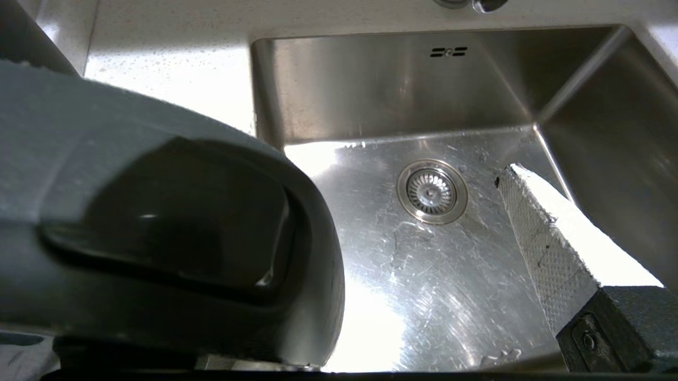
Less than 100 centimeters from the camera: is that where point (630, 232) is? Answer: yes
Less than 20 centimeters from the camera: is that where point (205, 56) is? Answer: no
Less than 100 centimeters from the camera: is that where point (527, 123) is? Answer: yes
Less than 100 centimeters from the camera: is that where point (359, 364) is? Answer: yes
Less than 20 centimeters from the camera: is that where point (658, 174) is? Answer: no
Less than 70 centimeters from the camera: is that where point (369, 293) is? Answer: yes
